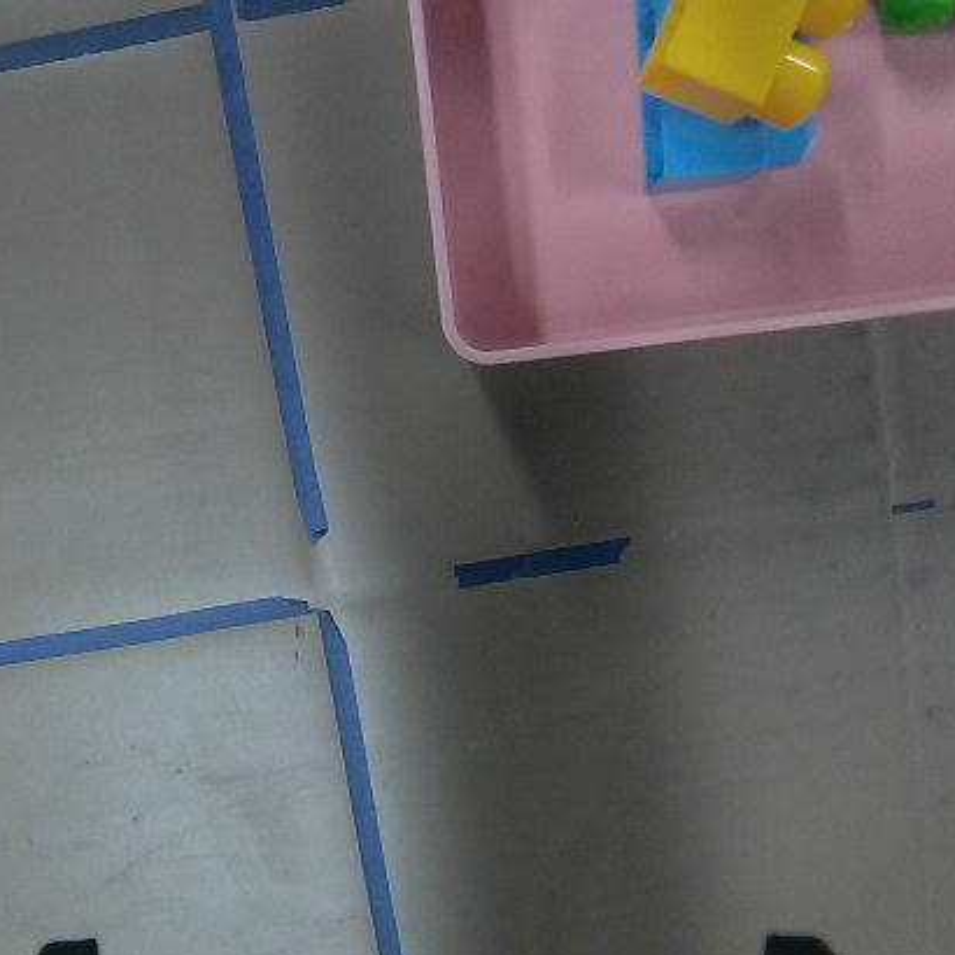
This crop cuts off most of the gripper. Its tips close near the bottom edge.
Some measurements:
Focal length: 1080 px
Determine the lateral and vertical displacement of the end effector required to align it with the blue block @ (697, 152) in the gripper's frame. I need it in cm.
right by 11.5 cm; up by 18.3 cm
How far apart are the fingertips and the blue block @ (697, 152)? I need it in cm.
around 33.6 cm
